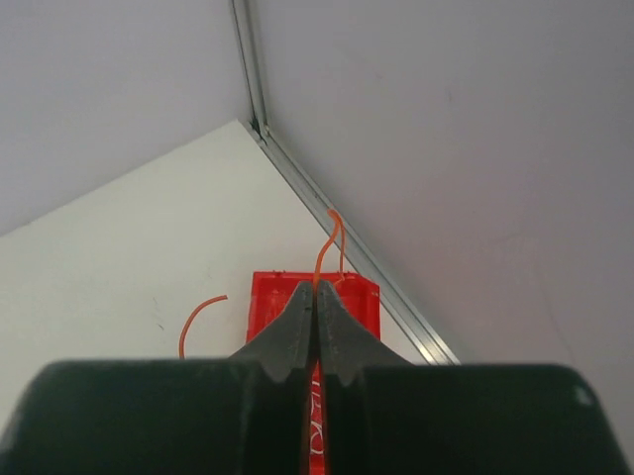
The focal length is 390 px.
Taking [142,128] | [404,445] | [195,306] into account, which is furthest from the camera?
[142,128]

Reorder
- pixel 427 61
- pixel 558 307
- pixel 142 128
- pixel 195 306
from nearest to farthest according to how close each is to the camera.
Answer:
pixel 427 61, pixel 558 307, pixel 195 306, pixel 142 128

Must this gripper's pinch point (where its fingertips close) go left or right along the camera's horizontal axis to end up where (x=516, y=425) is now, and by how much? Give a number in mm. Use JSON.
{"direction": "right", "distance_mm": 17}

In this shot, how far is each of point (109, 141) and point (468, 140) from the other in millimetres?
557

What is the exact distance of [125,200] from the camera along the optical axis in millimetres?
674

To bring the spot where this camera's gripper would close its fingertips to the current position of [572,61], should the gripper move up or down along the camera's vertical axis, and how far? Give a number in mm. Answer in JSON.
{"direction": "up", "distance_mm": 127}

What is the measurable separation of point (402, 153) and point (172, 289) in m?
0.404

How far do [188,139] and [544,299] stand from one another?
0.631m

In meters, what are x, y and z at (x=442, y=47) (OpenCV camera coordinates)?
(0.100, -0.158, 0.308)

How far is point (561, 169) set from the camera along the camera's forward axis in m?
0.275

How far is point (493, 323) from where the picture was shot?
18.13 inches

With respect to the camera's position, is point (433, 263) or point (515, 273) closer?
point (515, 273)

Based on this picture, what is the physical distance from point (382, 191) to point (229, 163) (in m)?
0.324

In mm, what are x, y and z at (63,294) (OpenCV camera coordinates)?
(-397, 80, 598)

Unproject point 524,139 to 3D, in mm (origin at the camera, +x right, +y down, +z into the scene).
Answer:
(155, -78, 288)

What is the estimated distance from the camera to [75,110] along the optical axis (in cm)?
55.2

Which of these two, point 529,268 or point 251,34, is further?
point 251,34

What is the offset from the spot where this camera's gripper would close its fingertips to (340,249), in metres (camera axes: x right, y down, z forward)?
(0.038, -0.006, 0.493)

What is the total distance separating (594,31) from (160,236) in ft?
2.004

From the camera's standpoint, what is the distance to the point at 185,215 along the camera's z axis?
665 mm

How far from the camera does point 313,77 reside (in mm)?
525

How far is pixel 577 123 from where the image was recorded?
9.74 inches

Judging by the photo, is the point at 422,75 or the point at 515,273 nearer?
the point at 422,75

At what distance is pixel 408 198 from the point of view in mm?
480

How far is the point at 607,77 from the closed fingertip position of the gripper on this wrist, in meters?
0.213

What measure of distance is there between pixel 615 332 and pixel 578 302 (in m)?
0.034

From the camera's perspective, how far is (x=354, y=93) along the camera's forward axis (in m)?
0.458
